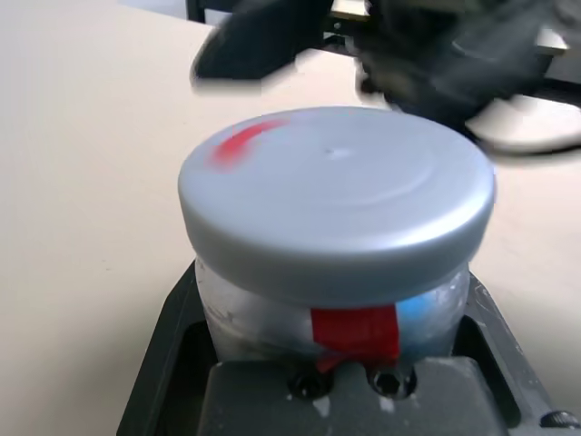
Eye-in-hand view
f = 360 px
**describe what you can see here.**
a close view of a lidded container held by a dark gripper, with blurry black parts behind it and a pale surface around.

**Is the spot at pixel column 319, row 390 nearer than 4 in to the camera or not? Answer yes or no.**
Yes.

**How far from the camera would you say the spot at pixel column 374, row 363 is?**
About 2.5 in.

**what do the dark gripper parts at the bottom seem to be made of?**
they look like hard plastic or painted metal.

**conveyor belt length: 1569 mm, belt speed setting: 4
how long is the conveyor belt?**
the conveyor belt is 1569 mm long.

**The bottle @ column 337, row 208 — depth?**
About 2.3 in.

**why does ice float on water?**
ice floats because it's less dense than liquid water.

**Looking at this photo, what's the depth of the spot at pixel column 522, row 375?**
About 2.5 in.

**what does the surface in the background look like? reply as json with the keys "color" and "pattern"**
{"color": "pale beige", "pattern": "plain"}

